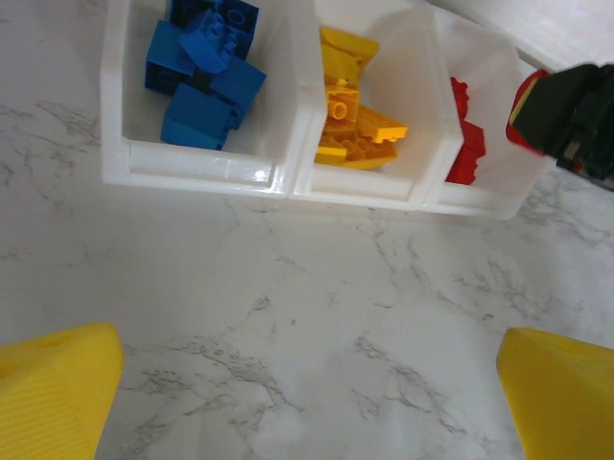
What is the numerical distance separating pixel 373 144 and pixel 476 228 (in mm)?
151

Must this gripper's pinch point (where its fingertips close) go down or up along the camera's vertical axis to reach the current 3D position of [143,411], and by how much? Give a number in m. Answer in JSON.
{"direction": "down", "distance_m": 0.079}

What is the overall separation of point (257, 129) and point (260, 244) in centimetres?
9.7

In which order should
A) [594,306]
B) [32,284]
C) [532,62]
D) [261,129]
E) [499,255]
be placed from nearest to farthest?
[32,284] → [261,129] → [499,255] → [594,306] → [532,62]

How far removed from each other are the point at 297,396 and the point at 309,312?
2.31 inches

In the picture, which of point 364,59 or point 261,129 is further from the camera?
point 364,59

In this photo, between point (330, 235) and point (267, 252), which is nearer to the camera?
point (267, 252)

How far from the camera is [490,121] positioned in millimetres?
392

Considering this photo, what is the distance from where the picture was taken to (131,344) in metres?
0.23

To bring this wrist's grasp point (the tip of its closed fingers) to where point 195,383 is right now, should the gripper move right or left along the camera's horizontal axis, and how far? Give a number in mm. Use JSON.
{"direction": "left", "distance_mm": 71}

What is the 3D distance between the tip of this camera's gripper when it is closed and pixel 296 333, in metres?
0.19

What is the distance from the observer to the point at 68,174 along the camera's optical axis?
9.61 inches

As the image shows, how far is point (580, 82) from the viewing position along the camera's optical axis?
0.778 ft

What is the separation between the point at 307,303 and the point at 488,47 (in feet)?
1.05

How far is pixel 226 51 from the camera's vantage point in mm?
269

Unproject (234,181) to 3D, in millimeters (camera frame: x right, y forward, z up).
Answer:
(-48, 254, 32)

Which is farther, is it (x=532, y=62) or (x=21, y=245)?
(x=532, y=62)

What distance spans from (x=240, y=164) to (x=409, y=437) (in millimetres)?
240

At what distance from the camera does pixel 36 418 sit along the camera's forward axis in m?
0.07

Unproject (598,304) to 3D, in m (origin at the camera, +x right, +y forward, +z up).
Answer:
(0.344, 0.436, -0.089)

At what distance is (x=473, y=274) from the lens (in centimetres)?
36.8

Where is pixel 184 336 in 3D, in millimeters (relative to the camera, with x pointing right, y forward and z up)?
(-79, 243, -71)

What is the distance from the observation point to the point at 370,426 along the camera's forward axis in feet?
0.91

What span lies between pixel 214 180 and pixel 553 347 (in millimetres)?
211

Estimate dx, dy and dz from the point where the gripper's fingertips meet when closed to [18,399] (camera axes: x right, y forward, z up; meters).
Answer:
(-0.051, -0.031, 0.000)

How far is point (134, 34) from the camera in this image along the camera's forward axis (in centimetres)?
29.2

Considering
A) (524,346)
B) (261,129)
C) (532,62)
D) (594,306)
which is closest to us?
(524,346)
